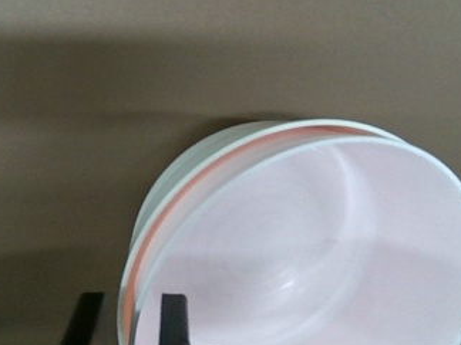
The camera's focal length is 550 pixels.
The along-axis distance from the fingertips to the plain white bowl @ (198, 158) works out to 20 mm.
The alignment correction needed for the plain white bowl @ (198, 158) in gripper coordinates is 21 mm to the right and 48 mm up.
